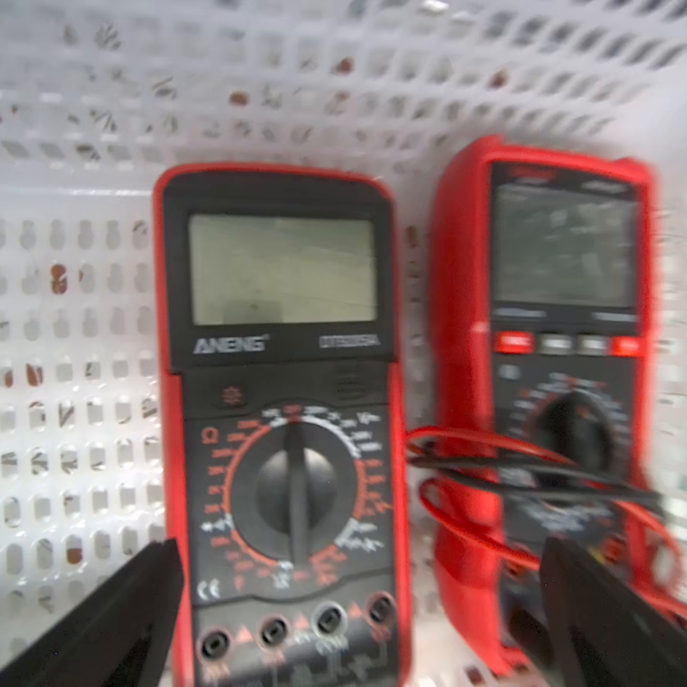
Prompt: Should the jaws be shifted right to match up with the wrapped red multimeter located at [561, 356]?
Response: yes

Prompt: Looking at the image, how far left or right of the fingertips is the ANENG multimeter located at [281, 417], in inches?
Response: Should be 1.0 inches left.

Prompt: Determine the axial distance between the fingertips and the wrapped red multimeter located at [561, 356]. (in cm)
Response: The wrapped red multimeter located at [561, 356]: 5.5 centimeters.

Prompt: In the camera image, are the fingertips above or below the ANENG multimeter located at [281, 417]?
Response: The fingertips appear below the ANENG multimeter located at [281, 417] in the camera image.

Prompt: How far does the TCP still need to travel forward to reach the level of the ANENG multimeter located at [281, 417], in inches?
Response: About 1.7 inches.

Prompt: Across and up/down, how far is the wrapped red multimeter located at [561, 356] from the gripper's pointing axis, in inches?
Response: Shift 2.8 inches right and 1.0 inches up.

